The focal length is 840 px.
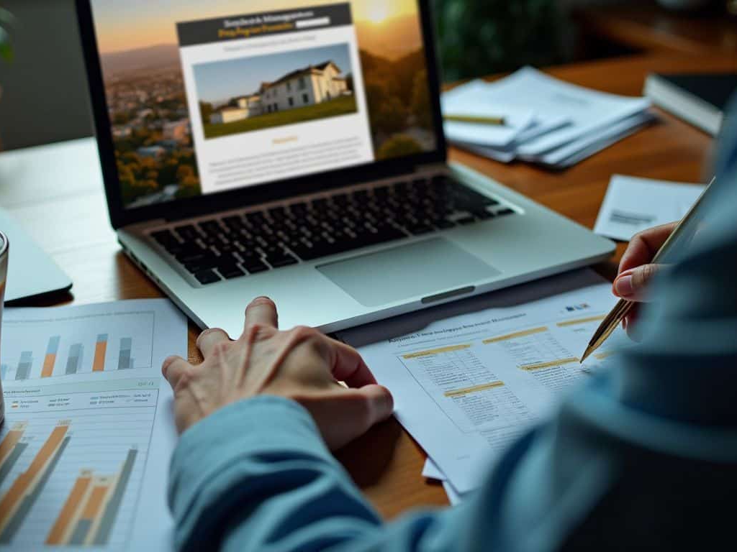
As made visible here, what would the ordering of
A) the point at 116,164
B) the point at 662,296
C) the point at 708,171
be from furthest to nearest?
the point at 708,171, the point at 116,164, the point at 662,296

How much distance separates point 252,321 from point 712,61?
129cm

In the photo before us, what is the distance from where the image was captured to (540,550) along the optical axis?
354 millimetres

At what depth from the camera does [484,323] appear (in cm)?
79

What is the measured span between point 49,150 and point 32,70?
131 cm

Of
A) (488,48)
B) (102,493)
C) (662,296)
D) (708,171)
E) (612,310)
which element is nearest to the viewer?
(662,296)

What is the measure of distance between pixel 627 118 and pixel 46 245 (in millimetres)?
877

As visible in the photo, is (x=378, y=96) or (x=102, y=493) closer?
(x=102, y=493)

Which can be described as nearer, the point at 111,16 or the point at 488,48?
the point at 111,16

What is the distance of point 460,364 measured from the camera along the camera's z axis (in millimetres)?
727

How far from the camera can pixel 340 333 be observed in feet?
2.54

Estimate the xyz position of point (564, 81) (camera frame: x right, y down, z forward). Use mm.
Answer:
(350, -348, 1528)

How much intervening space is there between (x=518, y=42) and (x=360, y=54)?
4.77 ft

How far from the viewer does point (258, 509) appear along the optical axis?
0.48 m

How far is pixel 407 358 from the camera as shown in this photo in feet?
2.41

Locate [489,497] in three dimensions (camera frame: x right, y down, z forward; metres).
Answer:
(0.05, 0.10, 0.38)

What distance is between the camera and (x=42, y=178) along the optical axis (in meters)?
1.16

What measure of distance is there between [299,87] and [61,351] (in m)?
0.43

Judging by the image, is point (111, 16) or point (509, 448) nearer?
point (509, 448)

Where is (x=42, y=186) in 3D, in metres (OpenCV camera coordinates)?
(-0.45, -0.12, 1.14)

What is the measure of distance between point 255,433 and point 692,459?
0.28m

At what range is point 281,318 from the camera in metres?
0.76

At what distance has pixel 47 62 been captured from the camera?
2.43 meters
